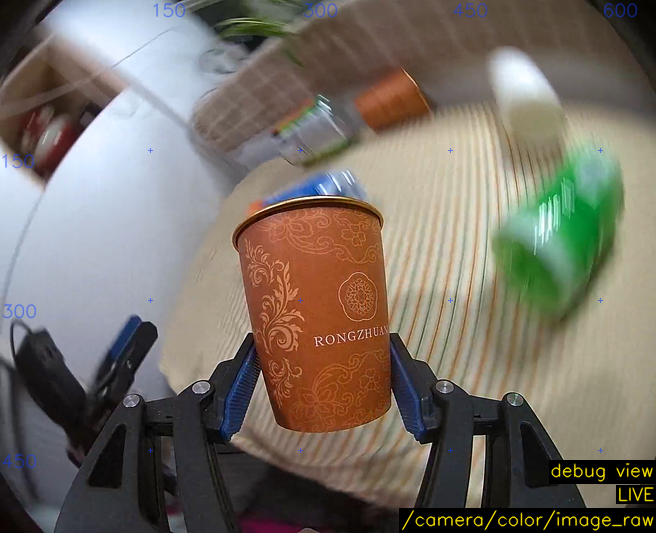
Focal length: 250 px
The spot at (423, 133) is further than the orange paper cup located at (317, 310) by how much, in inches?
6.9 inches
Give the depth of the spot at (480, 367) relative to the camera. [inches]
5.1 inches
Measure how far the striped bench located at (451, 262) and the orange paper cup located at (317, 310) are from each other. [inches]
5.4 inches
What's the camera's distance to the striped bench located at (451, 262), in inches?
6.9 inches
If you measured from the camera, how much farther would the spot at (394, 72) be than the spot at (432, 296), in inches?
2.9 inches
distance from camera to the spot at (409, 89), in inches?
9.0 inches
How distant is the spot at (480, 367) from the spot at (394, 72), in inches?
13.7 inches
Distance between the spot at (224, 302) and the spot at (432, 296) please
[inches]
10.5 inches
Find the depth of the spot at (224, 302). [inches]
12.9 inches
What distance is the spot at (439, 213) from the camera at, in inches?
7.9 inches
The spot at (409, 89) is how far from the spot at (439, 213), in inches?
6.6 inches
